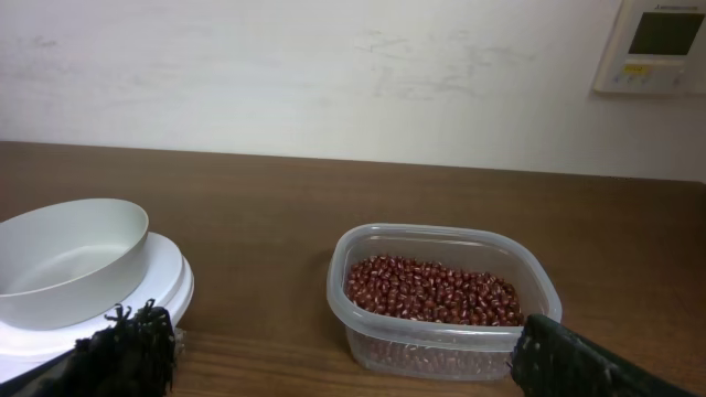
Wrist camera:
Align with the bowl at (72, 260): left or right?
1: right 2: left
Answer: 2
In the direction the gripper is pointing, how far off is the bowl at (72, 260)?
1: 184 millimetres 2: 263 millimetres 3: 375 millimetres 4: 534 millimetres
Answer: 1
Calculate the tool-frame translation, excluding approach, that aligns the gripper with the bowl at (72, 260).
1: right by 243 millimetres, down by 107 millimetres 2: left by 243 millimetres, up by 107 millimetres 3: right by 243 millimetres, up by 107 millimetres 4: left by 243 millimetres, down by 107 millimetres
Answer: 4
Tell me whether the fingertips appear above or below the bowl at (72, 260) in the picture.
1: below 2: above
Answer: 1
